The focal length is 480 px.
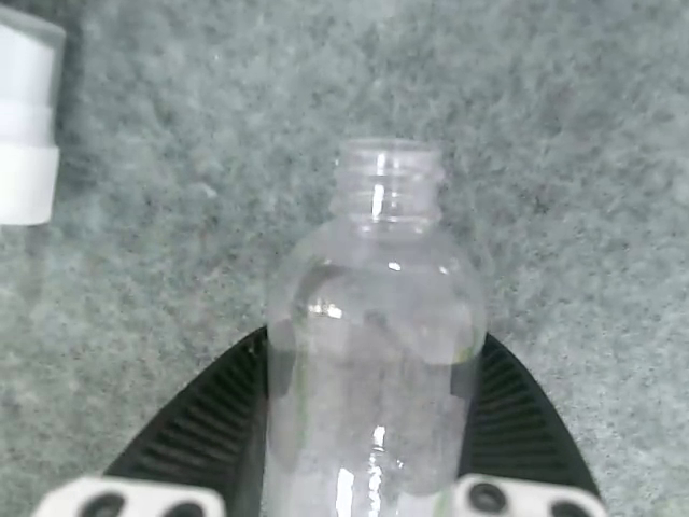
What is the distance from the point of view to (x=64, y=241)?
0.123m

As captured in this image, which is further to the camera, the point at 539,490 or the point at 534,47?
the point at 534,47

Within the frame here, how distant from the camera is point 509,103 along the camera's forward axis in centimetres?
12.2

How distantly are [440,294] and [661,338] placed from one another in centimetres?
8.2

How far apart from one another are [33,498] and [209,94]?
133 millimetres

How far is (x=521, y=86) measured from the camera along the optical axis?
0.121 meters

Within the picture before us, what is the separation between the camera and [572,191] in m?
0.131

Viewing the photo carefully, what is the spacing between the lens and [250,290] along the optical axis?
13.1cm

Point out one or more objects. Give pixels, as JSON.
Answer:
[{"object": "uncapped clear bottle", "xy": [378, 280]}]

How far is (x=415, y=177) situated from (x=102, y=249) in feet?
0.265

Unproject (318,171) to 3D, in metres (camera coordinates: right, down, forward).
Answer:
(-0.009, -0.022, 0.123)

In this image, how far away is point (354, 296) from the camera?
112 millimetres

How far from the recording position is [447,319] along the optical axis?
0.115 meters

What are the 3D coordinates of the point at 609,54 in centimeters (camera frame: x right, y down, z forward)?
(6.3, -5.0, 12.0)

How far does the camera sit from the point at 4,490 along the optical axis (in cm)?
14.6

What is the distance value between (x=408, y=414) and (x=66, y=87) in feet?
0.357

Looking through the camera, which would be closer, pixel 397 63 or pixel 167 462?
pixel 167 462
